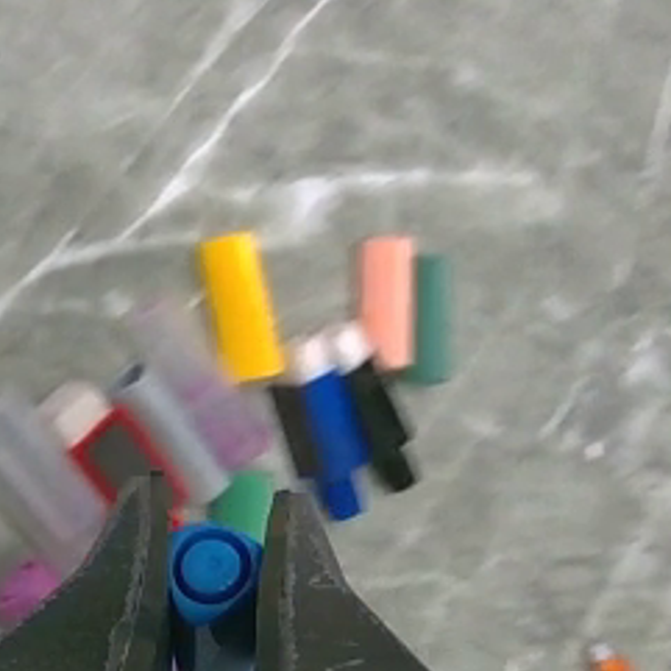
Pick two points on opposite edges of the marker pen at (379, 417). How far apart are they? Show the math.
True size ≈ 4.1 cm
Edge pixels: (347, 323), (404, 488)
Size in pixels = sqrt((404 - 347)^2 + (488 - 323)^2) = 175 px
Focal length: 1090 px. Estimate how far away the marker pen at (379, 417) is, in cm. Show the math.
Distance from the camera = focal length * true size / size in pixels = 1090 * 4.1 / 175 = 25.5 cm
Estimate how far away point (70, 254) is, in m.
0.211
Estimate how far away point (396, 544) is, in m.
0.262
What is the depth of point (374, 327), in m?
0.251
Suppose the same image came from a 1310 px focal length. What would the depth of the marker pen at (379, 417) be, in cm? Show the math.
Distance from the camera = focal length * true size / size in pixels = 1310 * 4.1 / 175 = 30.7 cm
